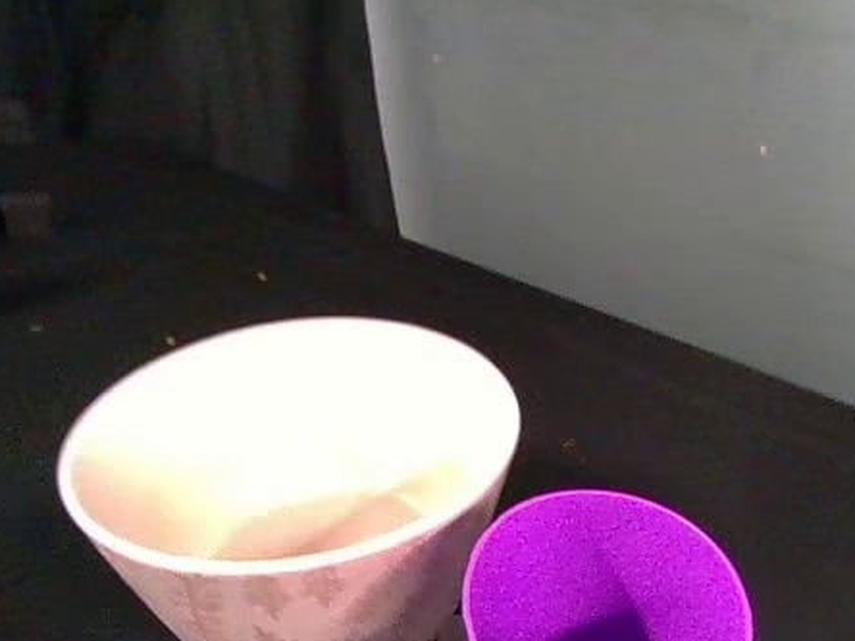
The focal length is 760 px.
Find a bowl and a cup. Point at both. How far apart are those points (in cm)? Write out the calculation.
Bowl: pixel (297, 487), depth: about 29.8 cm
Cup: pixel (603, 622), depth: about 17.0 cm
Gap in the image plane: about 11.1 cm
Depth gap = 29.8 - 17.0 = 12.8 cm
Straight-line distance = sqrt(gap in the image plane^2 + depth gap^2) = sqrt(11.1^2 + 12.8^2) = 16.9 cm
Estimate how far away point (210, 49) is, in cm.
82.7
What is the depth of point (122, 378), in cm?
39.1
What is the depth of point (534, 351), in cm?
42.7
